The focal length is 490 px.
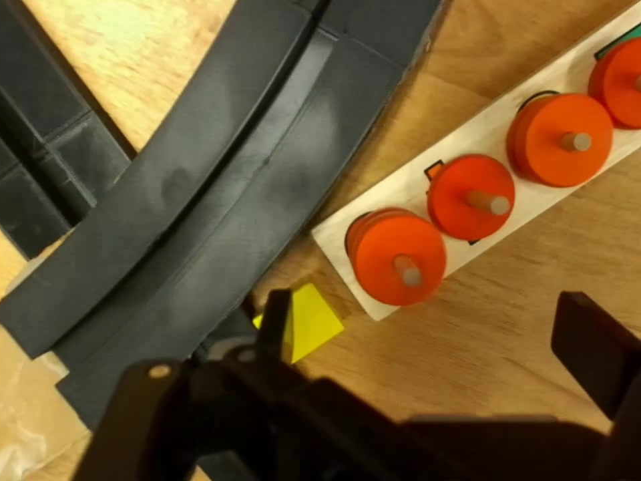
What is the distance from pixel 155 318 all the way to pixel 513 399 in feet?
0.597

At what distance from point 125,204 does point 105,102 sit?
2.48 inches

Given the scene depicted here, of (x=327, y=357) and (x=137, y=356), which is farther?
(x=327, y=357)

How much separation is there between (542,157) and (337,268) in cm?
9.7

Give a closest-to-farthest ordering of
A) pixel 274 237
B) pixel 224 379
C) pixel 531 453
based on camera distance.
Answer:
pixel 531 453 < pixel 224 379 < pixel 274 237

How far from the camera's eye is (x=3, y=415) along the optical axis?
0.717 ft

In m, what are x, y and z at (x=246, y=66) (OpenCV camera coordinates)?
(-0.026, -0.062, 0.176)

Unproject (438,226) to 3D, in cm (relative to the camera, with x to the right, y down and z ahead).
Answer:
(5.2, -0.6, 21.2)

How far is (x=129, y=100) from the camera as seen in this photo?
0.716 ft

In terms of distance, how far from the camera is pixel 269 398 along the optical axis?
0.314ft

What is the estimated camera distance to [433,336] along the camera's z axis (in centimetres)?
24.3

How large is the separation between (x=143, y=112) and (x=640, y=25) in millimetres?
216

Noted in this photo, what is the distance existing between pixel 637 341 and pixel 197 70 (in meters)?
0.162

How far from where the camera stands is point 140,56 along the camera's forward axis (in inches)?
8.46

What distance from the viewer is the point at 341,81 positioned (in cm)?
17.5

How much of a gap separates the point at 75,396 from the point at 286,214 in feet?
0.360

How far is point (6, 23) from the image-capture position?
0.199 m

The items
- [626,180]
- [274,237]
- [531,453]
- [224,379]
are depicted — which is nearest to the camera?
[531,453]

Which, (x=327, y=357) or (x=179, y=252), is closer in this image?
(x=179, y=252)

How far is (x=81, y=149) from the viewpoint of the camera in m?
0.210

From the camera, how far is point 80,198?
218 millimetres

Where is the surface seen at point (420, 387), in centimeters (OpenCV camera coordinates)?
(5.1, 7.5, 24.9)

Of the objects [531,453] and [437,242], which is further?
[437,242]
